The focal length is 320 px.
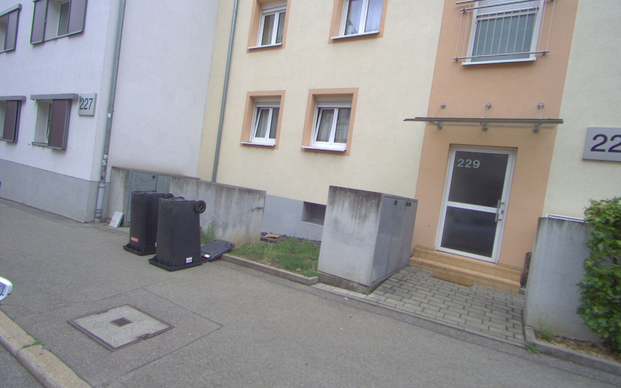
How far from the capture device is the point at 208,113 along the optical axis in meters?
9.93

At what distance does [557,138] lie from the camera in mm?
5430

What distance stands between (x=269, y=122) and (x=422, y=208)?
4.85m

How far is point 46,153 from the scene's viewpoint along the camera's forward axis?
346 inches

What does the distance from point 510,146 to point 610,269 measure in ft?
10.4

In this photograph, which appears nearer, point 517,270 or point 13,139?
point 517,270

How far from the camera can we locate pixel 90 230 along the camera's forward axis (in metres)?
7.21

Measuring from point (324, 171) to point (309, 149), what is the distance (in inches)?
26.2

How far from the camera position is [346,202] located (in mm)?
4559

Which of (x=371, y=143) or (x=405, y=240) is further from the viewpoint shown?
(x=371, y=143)

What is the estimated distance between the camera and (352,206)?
451 centimetres

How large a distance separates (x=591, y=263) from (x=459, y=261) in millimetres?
2871

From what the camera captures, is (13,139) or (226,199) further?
(13,139)

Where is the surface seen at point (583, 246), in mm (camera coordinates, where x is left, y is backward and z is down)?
(-2917, -3422, 448)

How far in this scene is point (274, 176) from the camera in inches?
335

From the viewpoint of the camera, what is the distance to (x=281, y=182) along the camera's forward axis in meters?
8.39

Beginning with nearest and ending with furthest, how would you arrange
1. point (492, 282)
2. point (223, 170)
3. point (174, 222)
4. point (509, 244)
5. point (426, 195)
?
1. point (174, 222)
2. point (492, 282)
3. point (509, 244)
4. point (426, 195)
5. point (223, 170)

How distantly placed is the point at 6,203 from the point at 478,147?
1326 centimetres

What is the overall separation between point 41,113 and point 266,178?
6998mm

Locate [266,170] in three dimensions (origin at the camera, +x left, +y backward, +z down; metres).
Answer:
(1.25, -8.68, -0.84)

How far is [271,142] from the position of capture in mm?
8946

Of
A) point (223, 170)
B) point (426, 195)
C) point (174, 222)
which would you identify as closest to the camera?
point (174, 222)

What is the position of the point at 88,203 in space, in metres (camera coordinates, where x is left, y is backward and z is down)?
(5.31, -7.58, 0.02)
